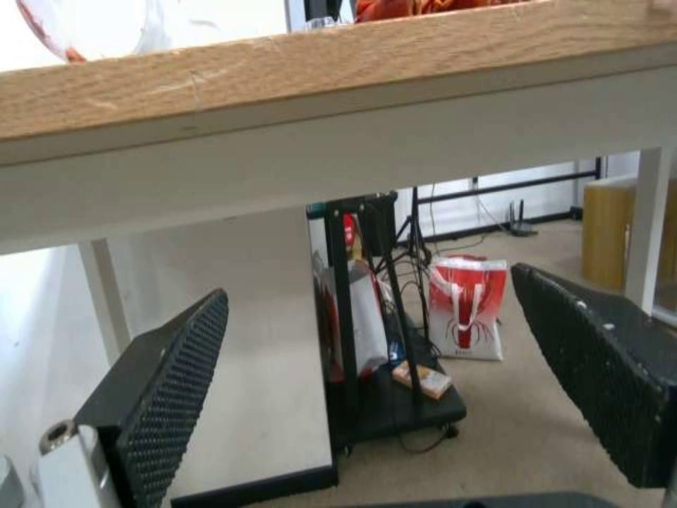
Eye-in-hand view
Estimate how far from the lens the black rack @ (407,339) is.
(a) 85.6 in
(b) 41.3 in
(b) 41.3 in
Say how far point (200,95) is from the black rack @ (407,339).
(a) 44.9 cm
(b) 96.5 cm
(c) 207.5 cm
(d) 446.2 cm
(b) 96.5 cm
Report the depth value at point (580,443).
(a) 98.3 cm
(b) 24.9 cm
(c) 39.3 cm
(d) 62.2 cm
(a) 98.3 cm
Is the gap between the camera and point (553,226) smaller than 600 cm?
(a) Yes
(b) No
(a) Yes
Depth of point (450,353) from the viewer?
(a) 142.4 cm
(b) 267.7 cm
(a) 142.4 cm
